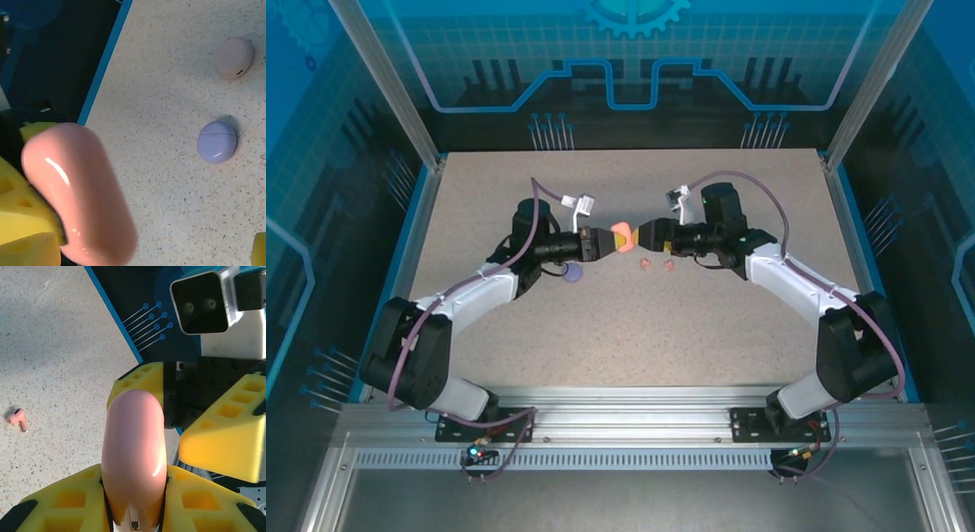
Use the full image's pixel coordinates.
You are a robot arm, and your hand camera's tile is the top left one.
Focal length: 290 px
(1) Give me the side offset to the round purple case near (217, 142), measured from the fingertips. Answer in centimetres. Return JSON. Use signs: + is left.
Solution: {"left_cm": -7.2}
(2) How far must you still advance to be level with the round purple case near (217, 142) (centimetres)? Return JSON.
Solution: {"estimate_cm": 21.4}
